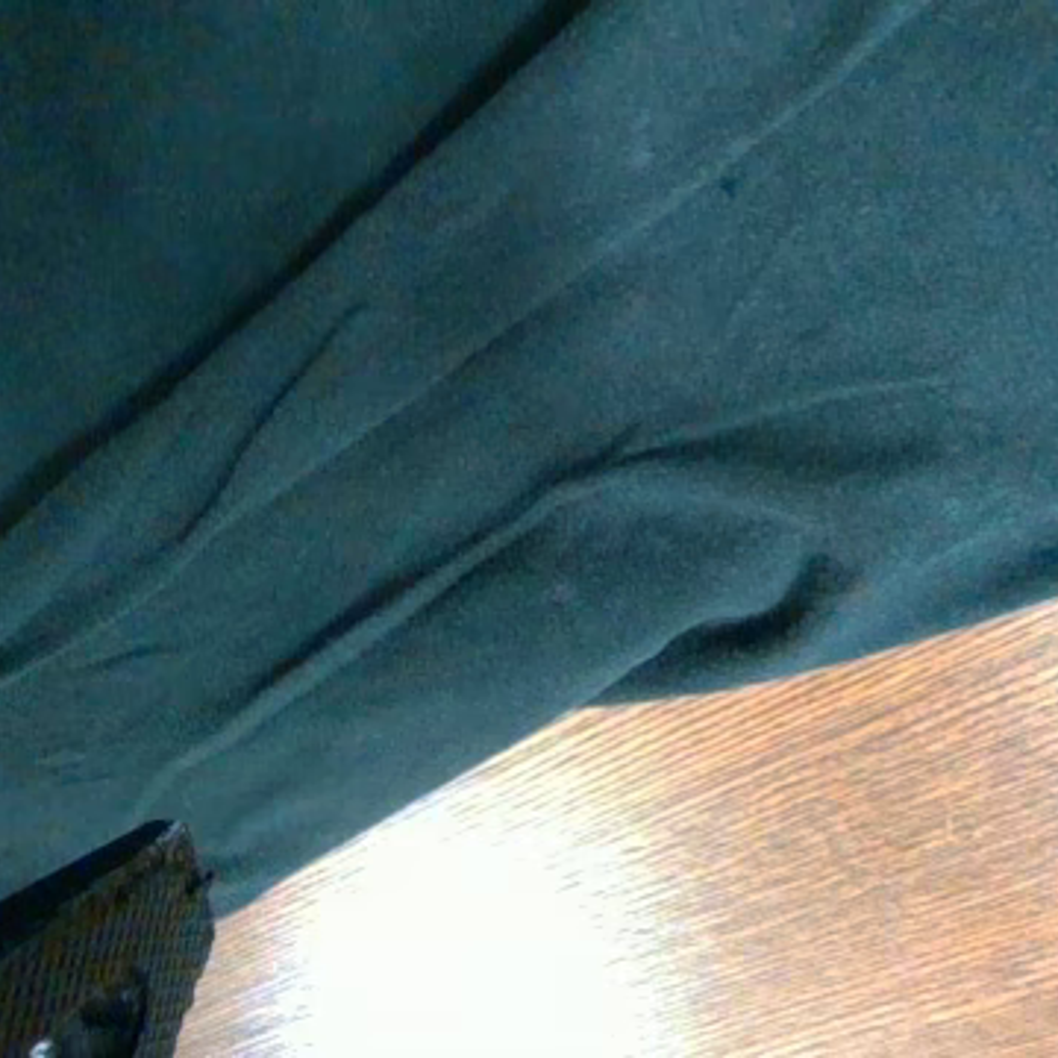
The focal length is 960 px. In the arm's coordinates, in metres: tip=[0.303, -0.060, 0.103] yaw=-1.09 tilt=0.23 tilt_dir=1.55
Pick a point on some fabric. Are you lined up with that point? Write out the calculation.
Fabric: pixel (392, 377)
Going straight down, the gripper lands at: (754, 527)
Error right in the picture ~ -0.080 m
Error up in the picture ~ 0.029 m
Picture right, in the arm's axes = (cos(yaw), sin(yaw)) = (cos(-1.09), sin(-1.09)) = (0.462, -0.887)
Picture up, in the arm's axes = (-sin(yaw), cos(yaw)) = (0.887, 0.462)
Move = error right * picture right + error up * picture up = -0.080 * (0.462, -0.887) + 0.029 * (0.887, 0.462) = (-0.011, 0.084) m
Goal = tip + move = (0.303, -0.060) + (-0.011, 0.084) = (0.292, 0.024) m
Distance to move = sqrt((-0.011)**2 + 0.084**2) = 0.085 m
Lined up (within 0.02 m)? 0.085 >= 0.02, so no
